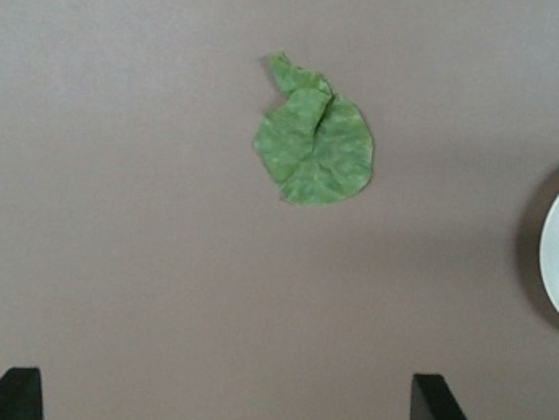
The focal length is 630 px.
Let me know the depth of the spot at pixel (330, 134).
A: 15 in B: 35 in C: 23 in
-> C
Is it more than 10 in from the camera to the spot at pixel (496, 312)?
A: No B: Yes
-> B
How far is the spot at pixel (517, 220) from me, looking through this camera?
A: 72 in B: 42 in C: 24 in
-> C
